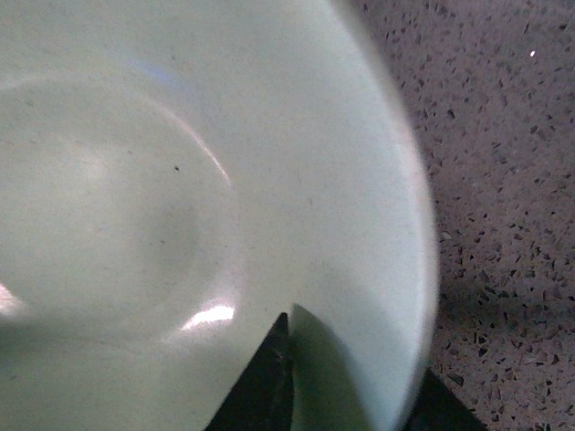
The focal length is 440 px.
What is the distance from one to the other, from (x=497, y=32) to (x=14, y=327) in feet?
0.527

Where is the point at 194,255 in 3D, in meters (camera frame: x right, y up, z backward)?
(-0.025, -0.011, -0.116)

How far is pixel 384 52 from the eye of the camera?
0.433 feet

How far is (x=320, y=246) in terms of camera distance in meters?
0.089

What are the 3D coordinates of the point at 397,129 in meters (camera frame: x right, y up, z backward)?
(0.016, 0.012, -0.063)

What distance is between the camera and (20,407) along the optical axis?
11.2 cm

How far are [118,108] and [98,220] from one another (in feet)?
0.098

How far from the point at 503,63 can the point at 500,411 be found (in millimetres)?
98

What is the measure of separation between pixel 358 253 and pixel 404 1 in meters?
0.094

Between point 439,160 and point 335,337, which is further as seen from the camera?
point 439,160

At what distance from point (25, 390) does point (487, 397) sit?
0.401ft

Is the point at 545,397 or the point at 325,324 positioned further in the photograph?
the point at 545,397

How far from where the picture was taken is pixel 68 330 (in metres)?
0.115

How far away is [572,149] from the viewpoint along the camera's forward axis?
12.6cm

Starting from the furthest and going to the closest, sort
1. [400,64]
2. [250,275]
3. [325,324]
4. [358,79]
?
[400,64] > [250,275] > [325,324] > [358,79]

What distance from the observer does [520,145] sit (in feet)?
0.415

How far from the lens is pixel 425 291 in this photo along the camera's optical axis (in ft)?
0.207

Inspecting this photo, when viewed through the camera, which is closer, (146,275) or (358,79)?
(358,79)

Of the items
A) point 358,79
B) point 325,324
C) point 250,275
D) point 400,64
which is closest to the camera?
point 358,79

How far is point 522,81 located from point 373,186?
8.9 cm

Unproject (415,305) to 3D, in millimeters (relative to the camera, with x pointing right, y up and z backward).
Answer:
(19, -13, -64)

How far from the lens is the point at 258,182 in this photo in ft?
0.346

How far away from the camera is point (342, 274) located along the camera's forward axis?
82 millimetres
